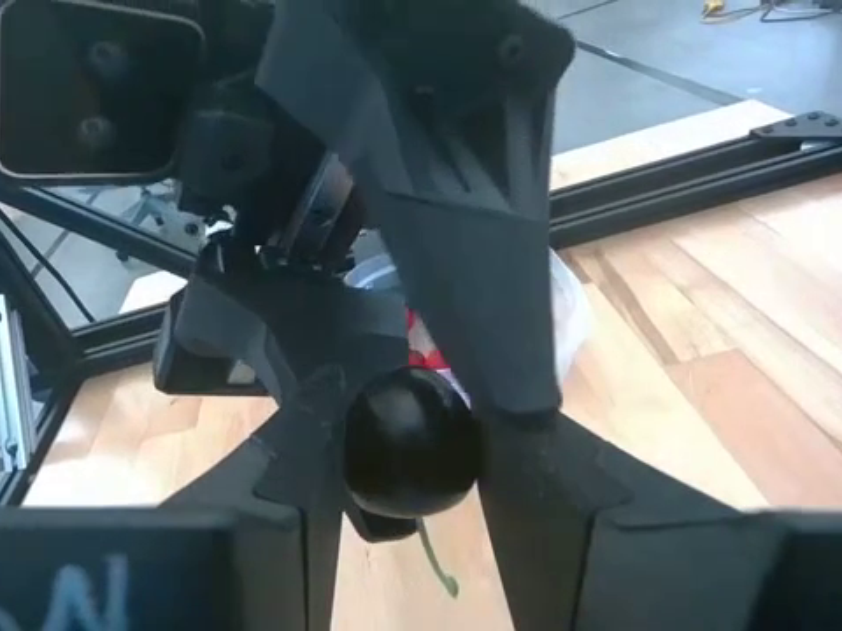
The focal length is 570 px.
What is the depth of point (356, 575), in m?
0.308
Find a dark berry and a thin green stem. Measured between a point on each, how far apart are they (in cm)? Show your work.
Dark berry: pixel (407, 444), depth: about 9.3 cm
Thin green stem: pixel (441, 574), depth: about 29.5 cm
Gap in the image plane: about 12.0 cm
Depth gap = 29.5 - 9.3 = 20.2 cm
Straight-line distance = sqrt(gap in the image plane^2 + depth gap^2) = sqrt(12.0^2 + 20.2^2) = 23.5 cm
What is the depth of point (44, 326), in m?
0.528
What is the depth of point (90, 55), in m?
0.128
